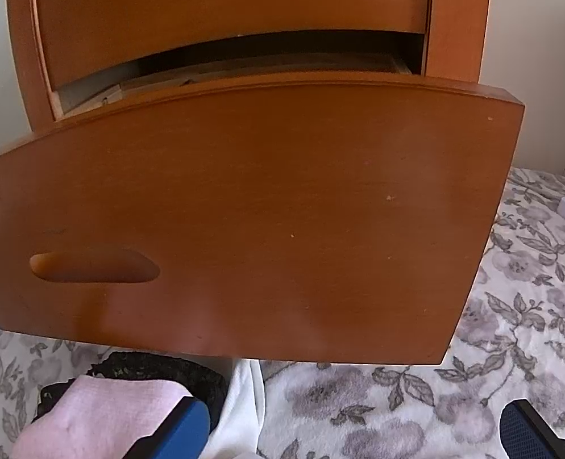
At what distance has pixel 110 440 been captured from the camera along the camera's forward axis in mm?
175

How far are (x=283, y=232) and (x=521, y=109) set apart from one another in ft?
0.313

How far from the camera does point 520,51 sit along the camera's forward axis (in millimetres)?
478

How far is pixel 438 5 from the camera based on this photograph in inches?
8.45

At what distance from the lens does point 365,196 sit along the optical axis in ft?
0.388

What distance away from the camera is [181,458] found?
0.081 metres

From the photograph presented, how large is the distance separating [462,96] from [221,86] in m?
0.074

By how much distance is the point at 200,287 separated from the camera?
6.32 inches

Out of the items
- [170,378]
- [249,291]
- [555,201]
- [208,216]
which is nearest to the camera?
[208,216]

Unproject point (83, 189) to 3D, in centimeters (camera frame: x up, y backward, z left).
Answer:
(2.1, -13.6, 8.8)

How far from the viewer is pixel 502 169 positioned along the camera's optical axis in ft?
0.327

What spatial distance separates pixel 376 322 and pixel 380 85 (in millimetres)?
108

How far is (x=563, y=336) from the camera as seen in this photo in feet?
0.940

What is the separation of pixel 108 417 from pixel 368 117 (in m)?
0.226

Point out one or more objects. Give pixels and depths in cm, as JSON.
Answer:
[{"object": "floral blanket", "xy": [459, 408], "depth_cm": 25.3}]

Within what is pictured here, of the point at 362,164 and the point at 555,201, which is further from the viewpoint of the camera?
the point at 555,201

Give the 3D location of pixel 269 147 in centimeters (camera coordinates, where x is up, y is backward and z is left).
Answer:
(2.7, -11.4, 0.5)
